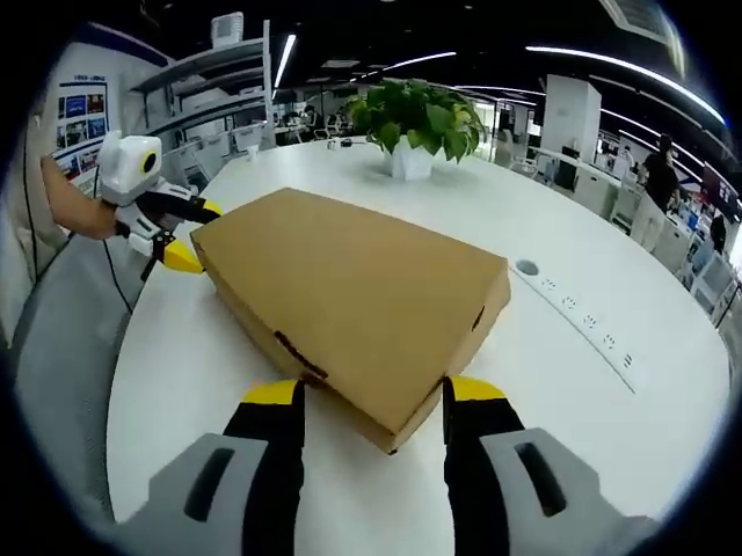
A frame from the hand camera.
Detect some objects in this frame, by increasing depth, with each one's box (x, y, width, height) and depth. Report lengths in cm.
green potted plant: [348, 80, 135, 101], 50.0 cm
white chair: [194, 146, 30, 36], 100.8 cm
metal shelf: [145, 92, 119, 44], 158.0 cm

